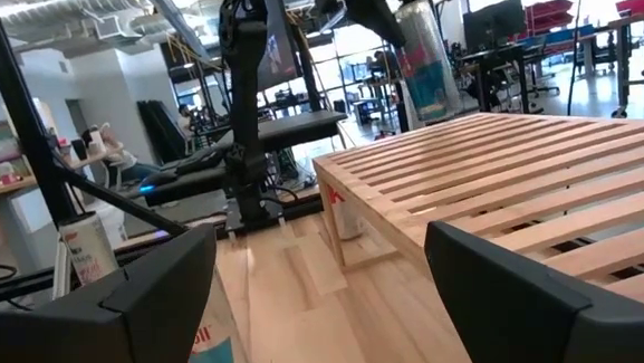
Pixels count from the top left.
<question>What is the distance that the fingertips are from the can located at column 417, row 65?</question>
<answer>roughly 368 millimetres</answer>
